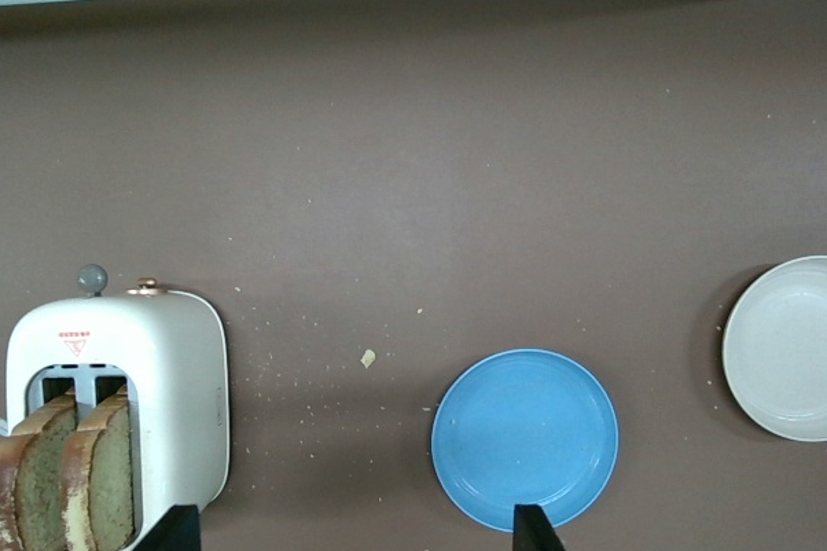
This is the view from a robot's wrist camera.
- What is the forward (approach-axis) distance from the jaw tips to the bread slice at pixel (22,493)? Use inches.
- 7.2 inches.
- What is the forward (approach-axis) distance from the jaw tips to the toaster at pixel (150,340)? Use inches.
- 10.0 inches.
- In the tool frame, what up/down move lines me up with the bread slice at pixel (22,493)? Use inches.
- Down 2.9 inches.
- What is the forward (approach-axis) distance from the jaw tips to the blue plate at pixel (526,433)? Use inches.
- 15.9 inches.
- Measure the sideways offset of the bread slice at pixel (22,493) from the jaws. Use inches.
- Left 9.4 inches.
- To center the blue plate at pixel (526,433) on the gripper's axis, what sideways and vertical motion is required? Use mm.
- Right 156 millimeters and down 102 millimeters.
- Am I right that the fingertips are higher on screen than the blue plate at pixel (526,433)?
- No.
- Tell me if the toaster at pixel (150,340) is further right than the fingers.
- No.
